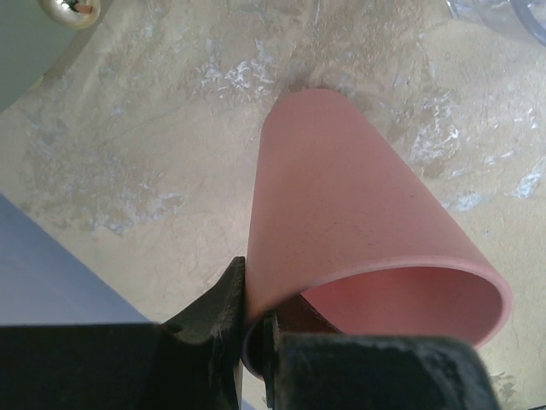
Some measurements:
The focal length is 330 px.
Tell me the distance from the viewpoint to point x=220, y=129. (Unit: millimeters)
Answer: I'd estimate 217 millimeters.
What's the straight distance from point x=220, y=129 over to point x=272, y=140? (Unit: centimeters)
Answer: Close to 6.5 centimeters.
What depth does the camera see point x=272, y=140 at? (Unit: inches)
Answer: Approximately 6.5 inches.
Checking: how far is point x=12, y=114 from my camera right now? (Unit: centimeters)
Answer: It's 22.6 centimeters away.
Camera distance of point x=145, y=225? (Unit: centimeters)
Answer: Somewhere near 26.1 centimeters.
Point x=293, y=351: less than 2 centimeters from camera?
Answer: no
